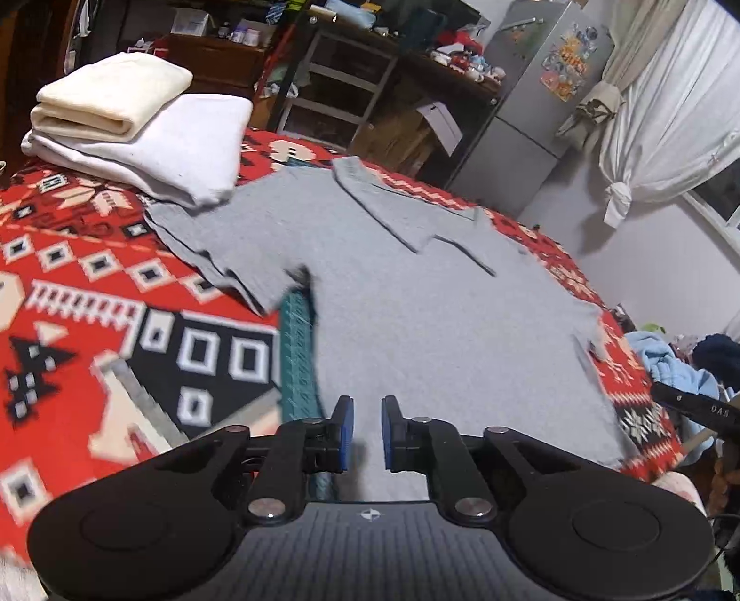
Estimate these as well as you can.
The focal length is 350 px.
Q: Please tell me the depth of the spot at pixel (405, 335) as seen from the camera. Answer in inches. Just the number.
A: 10.7
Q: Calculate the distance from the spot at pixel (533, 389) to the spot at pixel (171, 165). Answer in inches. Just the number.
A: 15.5
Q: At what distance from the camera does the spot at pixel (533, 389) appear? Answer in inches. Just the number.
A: 11.8
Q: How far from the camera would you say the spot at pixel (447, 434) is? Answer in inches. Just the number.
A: 3.6
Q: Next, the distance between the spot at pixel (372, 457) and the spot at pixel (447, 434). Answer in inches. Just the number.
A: 4.5
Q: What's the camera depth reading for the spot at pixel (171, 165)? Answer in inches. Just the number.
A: 10.3
